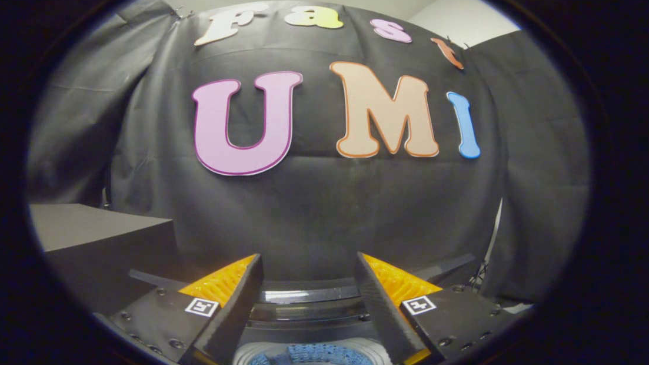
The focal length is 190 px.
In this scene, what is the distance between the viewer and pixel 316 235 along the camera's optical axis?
1.550 feet

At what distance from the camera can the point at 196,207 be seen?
1.389 feet

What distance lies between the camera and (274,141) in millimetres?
446

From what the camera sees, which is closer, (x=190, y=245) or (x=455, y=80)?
(x=190, y=245)

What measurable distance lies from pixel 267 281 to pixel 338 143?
469 mm

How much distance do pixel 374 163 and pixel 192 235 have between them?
54.0 centimetres

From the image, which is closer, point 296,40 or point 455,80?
point 296,40

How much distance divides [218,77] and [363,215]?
61.0 centimetres

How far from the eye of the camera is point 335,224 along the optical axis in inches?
18.82

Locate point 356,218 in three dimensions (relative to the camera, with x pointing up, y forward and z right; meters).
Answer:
(-0.107, 0.486, 0.084)

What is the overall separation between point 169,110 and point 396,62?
0.759 metres

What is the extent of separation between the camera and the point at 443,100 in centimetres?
53.6

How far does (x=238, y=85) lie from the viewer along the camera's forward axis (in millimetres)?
426

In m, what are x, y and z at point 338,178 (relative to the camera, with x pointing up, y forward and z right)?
(0.012, 0.473, 0.033)

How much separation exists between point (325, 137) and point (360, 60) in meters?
0.331

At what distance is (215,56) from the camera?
40.9 centimetres

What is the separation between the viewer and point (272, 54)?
17.17 inches

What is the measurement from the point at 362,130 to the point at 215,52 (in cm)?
56.8

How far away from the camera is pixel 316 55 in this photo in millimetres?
456

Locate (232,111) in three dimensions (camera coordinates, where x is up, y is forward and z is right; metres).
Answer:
(0.215, 0.433, -0.240)

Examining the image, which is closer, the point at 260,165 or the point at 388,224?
the point at 260,165
